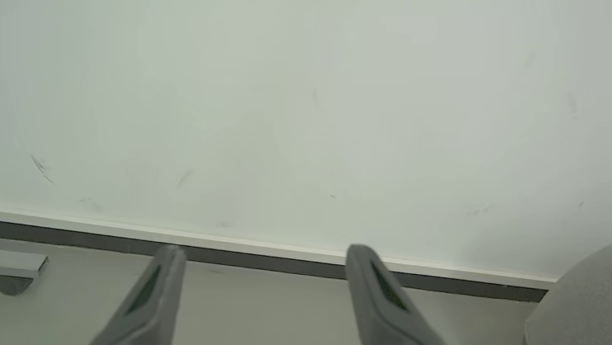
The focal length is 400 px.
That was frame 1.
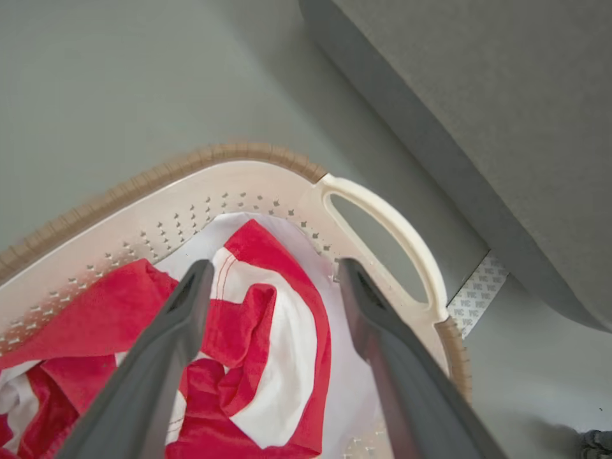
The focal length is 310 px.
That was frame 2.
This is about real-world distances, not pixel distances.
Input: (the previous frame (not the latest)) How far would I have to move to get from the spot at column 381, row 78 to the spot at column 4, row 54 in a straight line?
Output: It comes to 59.5 centimeters.
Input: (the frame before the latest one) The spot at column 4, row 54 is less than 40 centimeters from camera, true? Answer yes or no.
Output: No
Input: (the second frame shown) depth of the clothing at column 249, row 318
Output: 18.5 centimeters from the camera.
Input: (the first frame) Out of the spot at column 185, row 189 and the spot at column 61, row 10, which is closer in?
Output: It's the spot at column 61, row 10.
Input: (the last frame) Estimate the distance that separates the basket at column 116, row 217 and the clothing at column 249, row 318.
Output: I'd say 9.9 centimeters.
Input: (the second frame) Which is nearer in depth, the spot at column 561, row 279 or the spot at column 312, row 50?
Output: Should be the spot at column 561, row 279.
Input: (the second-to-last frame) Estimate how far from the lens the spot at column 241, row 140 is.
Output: 70.1 centimeters.
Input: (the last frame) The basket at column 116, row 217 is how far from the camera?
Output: Approximately 17.0 centimeters.
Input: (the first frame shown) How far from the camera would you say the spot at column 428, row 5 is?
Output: Somewhere near 63.9 centimeters.
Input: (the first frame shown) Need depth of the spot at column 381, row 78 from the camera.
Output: Estimated at 67.9 centimeters.
